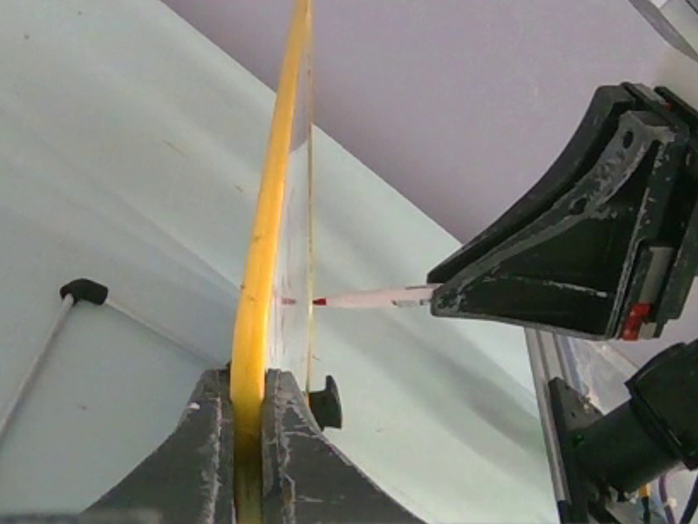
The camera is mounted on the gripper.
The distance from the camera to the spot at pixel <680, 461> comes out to 584 millimeters.
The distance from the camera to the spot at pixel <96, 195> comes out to 436 millimeters.
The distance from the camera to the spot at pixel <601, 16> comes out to 744 millimeters.
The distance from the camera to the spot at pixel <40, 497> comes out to 274 millimeters.
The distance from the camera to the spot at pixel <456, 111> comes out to 802 millimeters.
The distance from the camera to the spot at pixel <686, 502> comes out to 660 millimeters.
